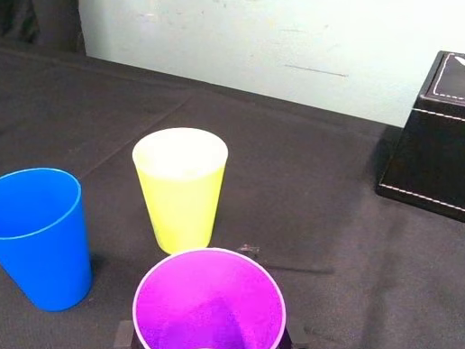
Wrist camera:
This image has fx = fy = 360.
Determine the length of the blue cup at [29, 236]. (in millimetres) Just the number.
91

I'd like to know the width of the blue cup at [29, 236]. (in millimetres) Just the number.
59

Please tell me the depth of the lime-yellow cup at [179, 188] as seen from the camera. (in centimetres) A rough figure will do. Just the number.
22

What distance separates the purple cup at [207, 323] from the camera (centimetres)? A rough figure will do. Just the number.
19

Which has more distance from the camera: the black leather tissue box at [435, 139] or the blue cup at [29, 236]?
black leather tissue box

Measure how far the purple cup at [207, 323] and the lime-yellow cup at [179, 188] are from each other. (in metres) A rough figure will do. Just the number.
0.08

